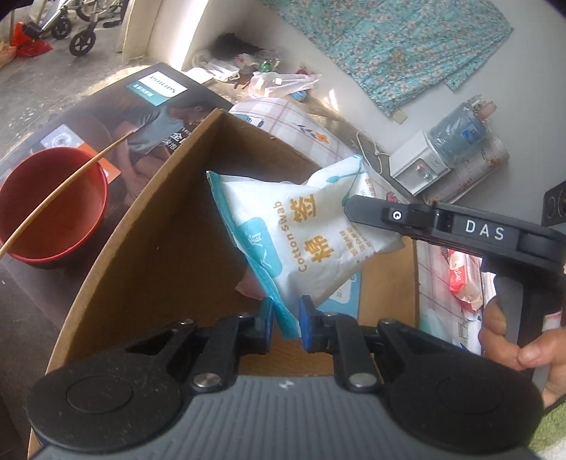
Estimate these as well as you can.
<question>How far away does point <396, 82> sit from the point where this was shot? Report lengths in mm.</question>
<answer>1398 mm.</answer>
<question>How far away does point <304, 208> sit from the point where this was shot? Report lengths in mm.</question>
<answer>147 mm.</answer>
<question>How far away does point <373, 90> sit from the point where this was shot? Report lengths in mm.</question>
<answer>1491 mm.</answer>
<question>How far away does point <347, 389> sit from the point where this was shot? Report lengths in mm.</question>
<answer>59 mm.</answer>
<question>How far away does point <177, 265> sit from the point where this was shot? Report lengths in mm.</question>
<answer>267 mm.</answer>
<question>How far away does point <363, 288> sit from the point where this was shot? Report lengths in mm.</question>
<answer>354 mm.</answer>
